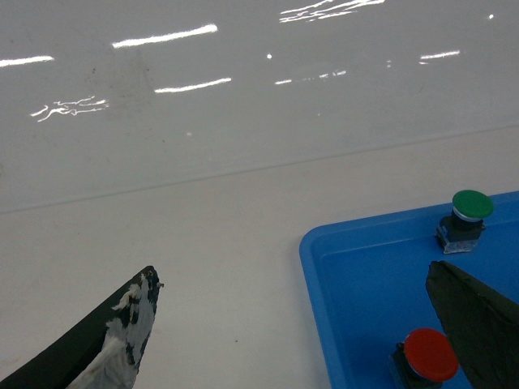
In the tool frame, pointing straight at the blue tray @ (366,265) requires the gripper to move down.
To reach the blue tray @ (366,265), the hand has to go right.
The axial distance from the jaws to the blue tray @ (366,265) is 216 millimeters.
